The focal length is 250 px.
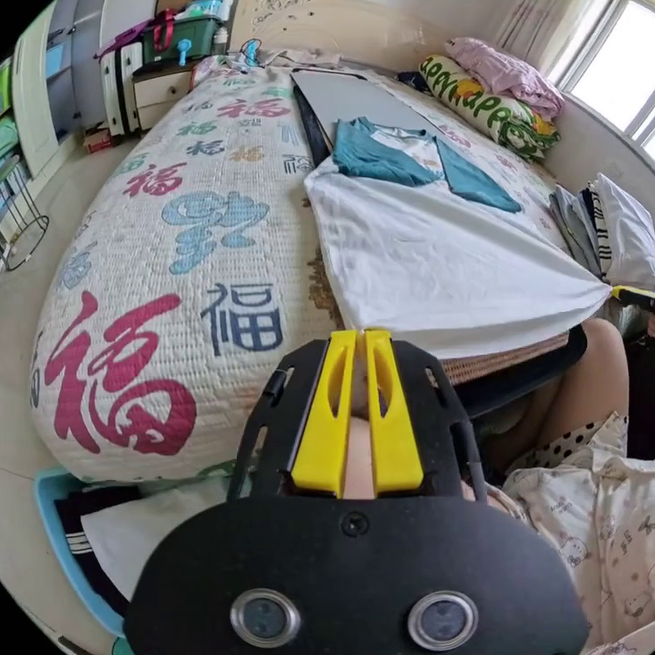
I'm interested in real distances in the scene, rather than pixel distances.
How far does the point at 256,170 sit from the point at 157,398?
42.1cm

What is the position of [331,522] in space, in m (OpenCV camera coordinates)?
(-0.001, 0.043, 0.046)

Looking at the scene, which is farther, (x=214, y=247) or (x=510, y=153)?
(x=510, y=153)

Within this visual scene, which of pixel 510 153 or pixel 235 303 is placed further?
pixel 510 153

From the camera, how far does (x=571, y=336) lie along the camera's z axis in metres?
0.381

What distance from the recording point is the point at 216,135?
486mm

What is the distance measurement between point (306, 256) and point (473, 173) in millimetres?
562

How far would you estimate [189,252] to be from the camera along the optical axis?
1.014ft

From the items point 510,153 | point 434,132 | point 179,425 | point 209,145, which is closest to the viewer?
point 179,425

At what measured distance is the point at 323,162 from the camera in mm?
432

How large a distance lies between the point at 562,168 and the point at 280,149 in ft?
6.085

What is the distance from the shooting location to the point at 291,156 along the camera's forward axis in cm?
45.5

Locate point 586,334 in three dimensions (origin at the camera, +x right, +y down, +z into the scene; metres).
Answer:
(0.592, 0.016, 0.379)

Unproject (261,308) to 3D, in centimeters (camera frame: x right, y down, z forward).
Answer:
(-7.5, -2.1, 28.0)

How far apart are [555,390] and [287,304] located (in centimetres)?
65.5

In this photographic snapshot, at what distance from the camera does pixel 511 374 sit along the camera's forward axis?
1.007 feet

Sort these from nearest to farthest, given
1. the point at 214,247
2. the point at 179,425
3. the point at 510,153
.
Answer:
1. the point at 179,425
2. the point at 214,247
3. the point at 510,153

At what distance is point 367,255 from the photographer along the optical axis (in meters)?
0.331

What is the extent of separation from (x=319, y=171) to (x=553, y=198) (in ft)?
3.044

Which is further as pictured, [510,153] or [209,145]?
[510,153]

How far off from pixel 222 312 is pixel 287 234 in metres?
0.157

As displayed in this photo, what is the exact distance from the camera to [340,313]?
287mm

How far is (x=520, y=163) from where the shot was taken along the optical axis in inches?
36.88
